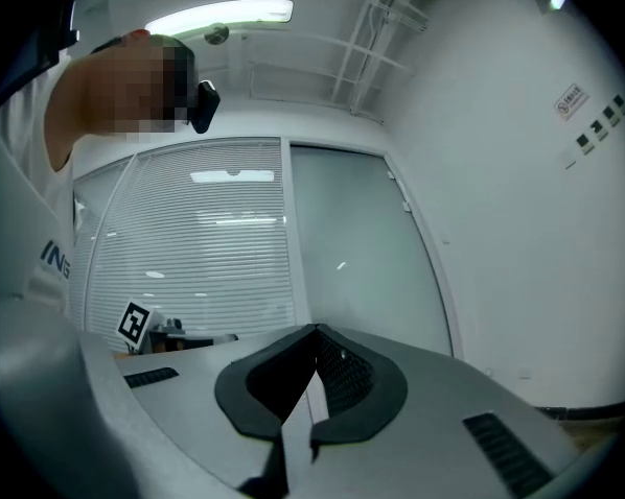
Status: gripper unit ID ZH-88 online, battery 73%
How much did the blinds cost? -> Can't tell from the photo.
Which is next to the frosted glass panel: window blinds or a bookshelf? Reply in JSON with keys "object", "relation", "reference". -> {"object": "window blinds", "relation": "next to", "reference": "frosted glass panel"}
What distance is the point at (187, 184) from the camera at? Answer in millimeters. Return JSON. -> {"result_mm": 760}
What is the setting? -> It is an indoor room with white walls, like an office or lab.
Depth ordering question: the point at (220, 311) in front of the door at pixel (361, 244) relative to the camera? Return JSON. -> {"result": true}
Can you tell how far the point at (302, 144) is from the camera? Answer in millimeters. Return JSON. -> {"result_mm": 1104}
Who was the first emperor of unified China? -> Qin Shi Huang was the first emperor of unified China.
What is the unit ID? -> ZH-88
